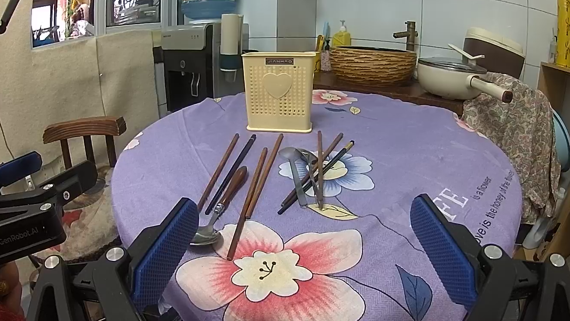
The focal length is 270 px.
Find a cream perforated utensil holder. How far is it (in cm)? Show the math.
Pixel: (278, 80)
Edges: (245, 92), (312, 92)
Size in the image = 312 − 245 = 67 px
True size ≈ 13.1 cm
Distance from the camera = focal length × true size ÷ size in the image = 270 × 13.1 ÷ 67 = 52.8 cm
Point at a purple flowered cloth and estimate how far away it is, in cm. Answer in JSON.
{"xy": [332, 298], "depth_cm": 17.6}
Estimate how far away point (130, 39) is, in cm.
95.2
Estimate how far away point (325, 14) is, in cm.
140.8
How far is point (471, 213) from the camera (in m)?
0.259
